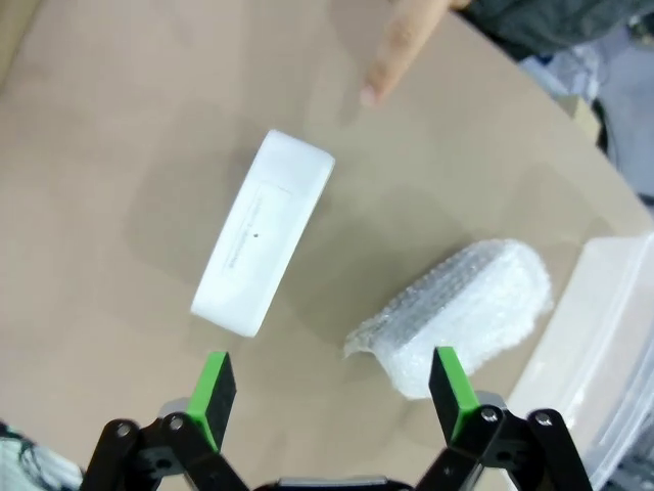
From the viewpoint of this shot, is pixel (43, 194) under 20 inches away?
Yes
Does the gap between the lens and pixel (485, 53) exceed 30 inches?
No
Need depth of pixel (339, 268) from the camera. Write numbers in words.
Thirteen inches
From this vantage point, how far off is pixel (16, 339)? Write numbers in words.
Ten inches
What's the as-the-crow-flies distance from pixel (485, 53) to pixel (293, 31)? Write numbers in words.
Eight inches
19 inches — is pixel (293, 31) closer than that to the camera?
Yes
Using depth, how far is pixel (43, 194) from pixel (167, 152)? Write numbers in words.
Five inches
